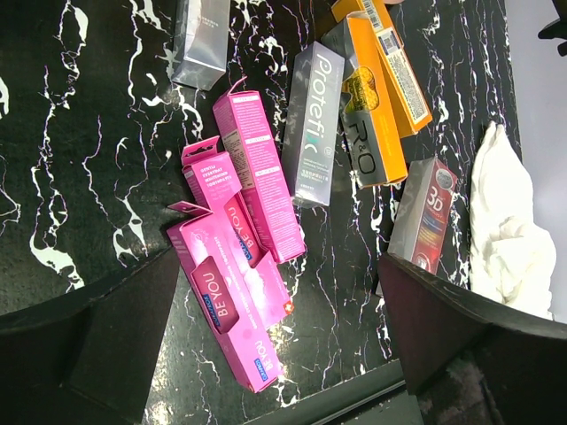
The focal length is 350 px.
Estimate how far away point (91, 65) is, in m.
0.278
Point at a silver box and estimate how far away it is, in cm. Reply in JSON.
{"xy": [312, 124], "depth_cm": 34.9}
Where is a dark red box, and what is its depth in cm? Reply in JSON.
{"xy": [427, 217], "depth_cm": 44.0}
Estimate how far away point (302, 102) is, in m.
0.354
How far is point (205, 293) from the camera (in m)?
0.301
